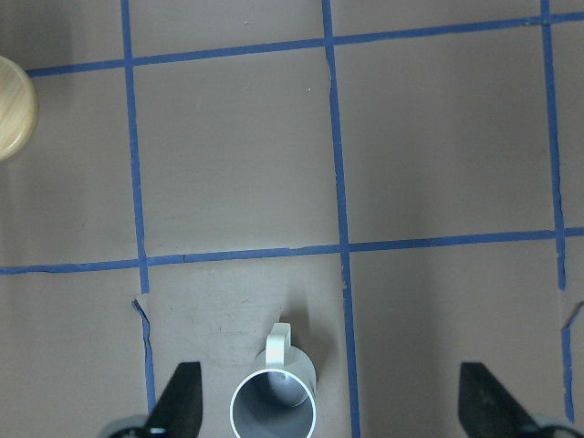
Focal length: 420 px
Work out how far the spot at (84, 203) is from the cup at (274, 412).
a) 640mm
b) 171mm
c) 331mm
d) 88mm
c

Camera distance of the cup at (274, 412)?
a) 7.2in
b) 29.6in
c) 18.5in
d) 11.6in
c

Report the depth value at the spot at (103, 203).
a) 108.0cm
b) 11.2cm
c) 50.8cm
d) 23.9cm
c

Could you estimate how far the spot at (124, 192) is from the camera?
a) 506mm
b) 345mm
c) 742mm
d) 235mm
a

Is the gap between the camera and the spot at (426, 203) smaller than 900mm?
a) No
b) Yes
b

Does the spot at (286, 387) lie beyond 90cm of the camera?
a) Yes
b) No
b

